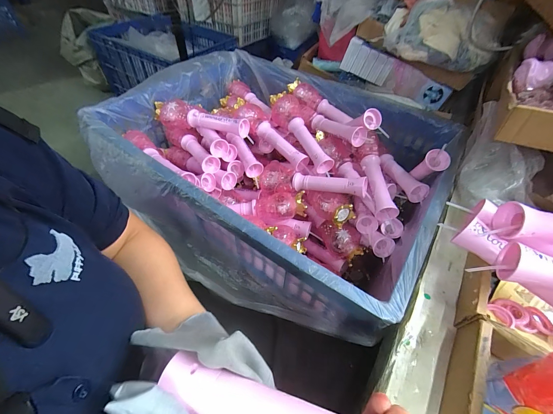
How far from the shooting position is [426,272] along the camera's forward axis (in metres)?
0.413

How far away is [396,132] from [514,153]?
0.362 m

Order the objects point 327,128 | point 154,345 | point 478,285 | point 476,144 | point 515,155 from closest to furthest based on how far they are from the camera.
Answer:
point 154,345 → point 478,285 → point 515,155 → point 476,144 → point 327,128

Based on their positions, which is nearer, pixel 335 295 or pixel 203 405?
pixel 203 405

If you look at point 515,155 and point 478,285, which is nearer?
point 478,285

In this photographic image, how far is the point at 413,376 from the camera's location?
0.316 metres

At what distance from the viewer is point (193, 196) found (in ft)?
1.520

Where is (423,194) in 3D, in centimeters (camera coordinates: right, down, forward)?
(34.9, -2.9, 59.3)

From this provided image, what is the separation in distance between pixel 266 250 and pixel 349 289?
0.462 feet

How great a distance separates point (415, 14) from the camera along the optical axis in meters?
0.619

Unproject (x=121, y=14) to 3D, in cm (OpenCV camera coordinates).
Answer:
(-128.1, -158.6, 206.4)

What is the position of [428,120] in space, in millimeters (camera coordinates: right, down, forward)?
(417, -238, 685)

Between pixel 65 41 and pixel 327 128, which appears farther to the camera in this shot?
pixel 65 41

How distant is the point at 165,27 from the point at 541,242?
7.777 ft

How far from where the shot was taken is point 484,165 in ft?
1.516

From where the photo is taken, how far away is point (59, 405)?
0.589ft

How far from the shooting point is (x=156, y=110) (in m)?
0.750

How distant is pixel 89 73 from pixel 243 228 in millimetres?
2182

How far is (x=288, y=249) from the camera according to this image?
15.56 inches

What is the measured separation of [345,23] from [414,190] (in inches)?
21.82

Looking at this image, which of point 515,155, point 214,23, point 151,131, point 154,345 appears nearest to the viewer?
point 154,345

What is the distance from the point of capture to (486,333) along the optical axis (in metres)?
0.298

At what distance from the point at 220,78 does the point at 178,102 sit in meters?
0.210
